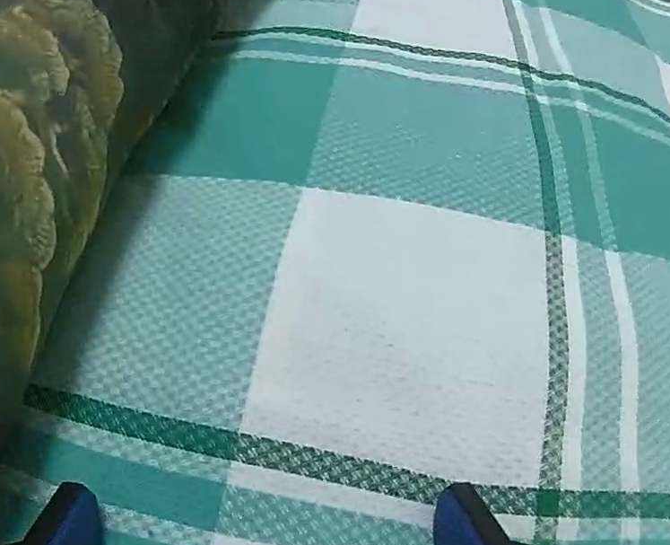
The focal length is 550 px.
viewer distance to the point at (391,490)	11.7 centimeters
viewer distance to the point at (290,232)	15.7 centimeters
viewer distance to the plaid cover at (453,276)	15.1 centimeters
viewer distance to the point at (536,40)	22.9 centimeters
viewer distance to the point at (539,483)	11.8 centimeters
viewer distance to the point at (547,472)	12.0 centimeters
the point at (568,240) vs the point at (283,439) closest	the point at (283,439)
